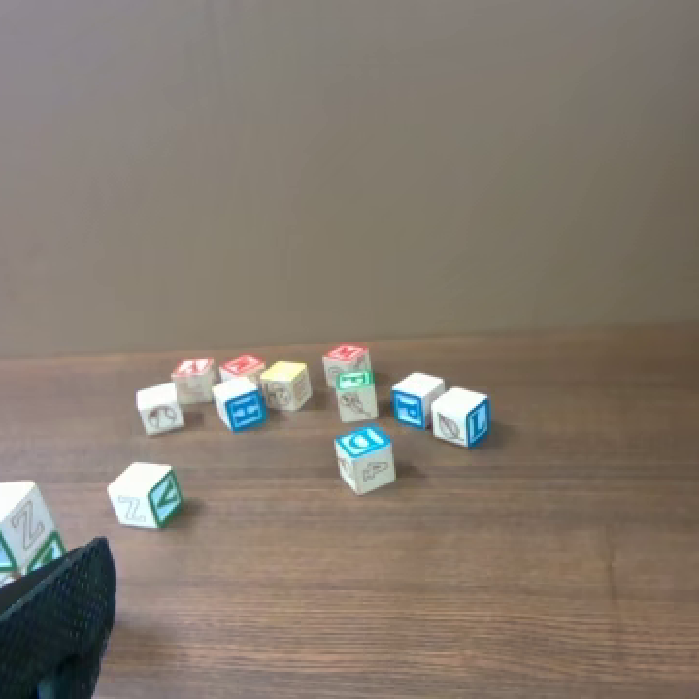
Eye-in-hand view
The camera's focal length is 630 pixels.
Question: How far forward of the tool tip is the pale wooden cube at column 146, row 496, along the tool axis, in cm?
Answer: about 25.0 centimetres

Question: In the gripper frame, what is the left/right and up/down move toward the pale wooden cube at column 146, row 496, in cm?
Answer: left by 17.5 centimetres; down by 18.0 centimetres

